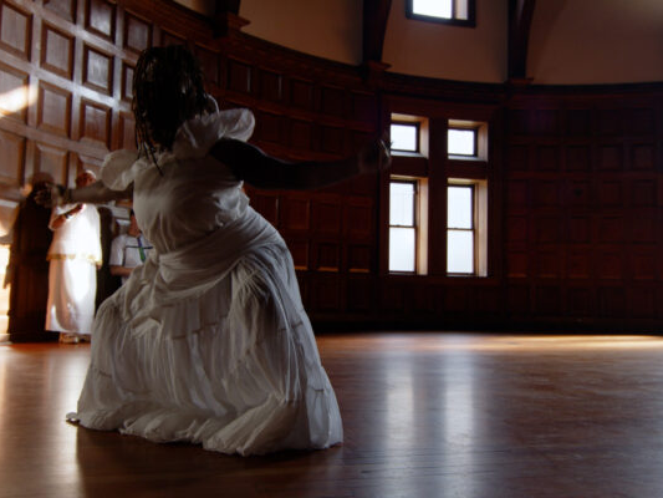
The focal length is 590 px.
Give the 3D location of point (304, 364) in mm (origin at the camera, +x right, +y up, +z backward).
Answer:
(-79, -331, -1702)

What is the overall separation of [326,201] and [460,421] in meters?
6.66

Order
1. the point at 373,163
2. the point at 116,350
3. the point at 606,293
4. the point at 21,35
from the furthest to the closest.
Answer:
the point at 606,293 → the point at 21,35 → the point at 116,350 → the point at 373,163

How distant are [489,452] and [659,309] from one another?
9087 millimetres

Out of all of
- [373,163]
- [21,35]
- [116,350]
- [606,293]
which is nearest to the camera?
[373,163]

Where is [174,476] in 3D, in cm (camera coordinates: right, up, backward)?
(-39, -56, -145)

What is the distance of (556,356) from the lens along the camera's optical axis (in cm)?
509

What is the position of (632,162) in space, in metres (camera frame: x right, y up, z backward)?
(4.91, 1.41, -9.76)

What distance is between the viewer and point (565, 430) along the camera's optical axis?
2.13 m

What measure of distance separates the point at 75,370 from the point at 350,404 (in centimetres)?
180

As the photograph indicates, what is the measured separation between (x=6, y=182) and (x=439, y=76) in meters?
6.91

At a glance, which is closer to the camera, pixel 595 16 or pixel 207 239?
pixel 207 239

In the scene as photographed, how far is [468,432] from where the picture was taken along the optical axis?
6.75 ft

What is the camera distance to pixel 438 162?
950 cm

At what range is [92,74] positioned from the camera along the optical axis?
591 centimetres

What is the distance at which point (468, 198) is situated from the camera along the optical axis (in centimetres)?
997

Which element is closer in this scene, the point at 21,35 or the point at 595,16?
the point at 21,35

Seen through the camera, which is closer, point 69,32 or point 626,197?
point 69,32

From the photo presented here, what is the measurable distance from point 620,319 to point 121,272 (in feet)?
25.4

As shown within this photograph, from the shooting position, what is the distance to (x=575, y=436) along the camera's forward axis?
2033mm

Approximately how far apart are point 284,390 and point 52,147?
4.73 m

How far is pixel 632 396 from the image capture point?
2.94 meters

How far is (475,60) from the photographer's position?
9.88 m
